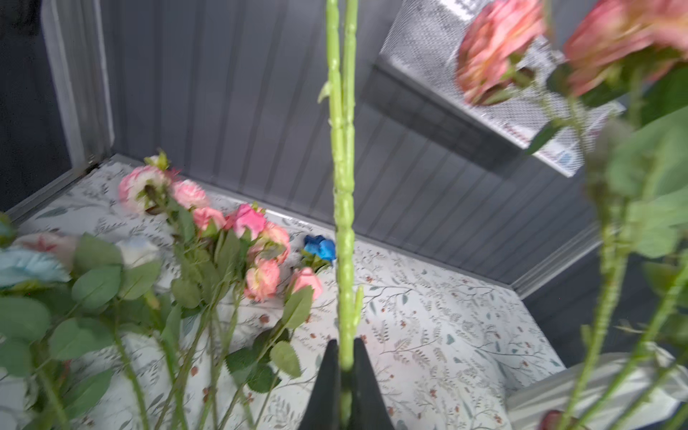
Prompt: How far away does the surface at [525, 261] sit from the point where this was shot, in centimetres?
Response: ~76.9 centimetres

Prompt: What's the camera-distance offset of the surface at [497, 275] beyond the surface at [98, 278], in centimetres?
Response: ~53.9 centimetres

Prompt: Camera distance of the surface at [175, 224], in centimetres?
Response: ~36.4 centimetres

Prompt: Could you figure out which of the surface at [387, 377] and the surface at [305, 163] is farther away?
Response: The surface at [305, 163]

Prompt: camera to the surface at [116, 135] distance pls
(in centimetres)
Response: ~46.5 centimetres

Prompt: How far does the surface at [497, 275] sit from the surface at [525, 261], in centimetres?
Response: ~9.1 centimetres

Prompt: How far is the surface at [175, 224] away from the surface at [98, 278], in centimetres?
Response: ~11.2 centimetres

